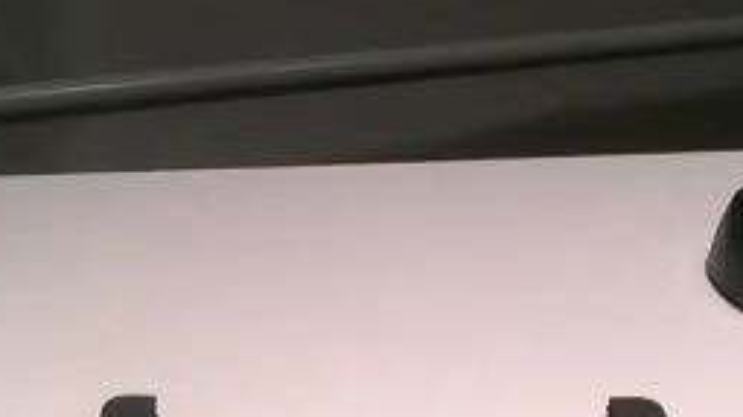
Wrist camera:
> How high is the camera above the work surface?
approximately 20.4 cm
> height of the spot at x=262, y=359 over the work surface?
approximately 0.0 cm
